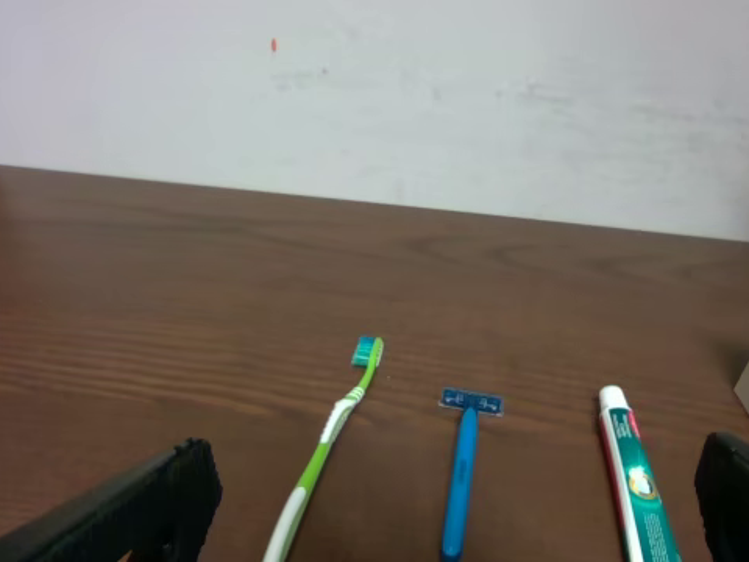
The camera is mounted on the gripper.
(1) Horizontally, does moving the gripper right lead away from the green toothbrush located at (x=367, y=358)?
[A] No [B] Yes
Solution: [B]
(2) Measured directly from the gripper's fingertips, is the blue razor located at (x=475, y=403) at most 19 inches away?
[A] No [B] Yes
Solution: [B]
